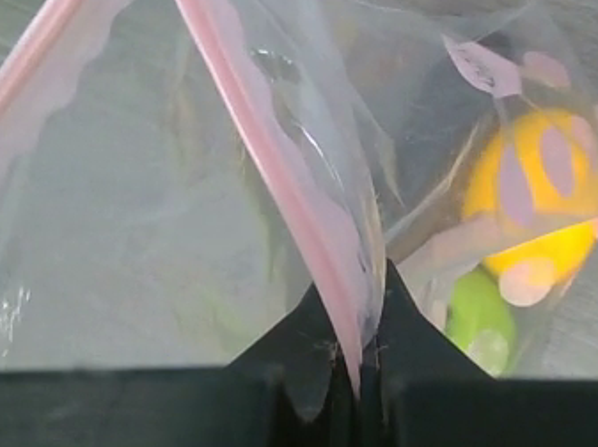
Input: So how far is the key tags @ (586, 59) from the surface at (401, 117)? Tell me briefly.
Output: I'd need a view that shows the key tags, and this one doesn't.
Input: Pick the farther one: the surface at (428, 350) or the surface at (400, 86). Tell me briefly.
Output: I'd go with the surface at (400, 86).
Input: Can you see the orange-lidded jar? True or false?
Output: False
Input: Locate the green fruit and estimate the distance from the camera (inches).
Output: (479, 320), 13.9 inches
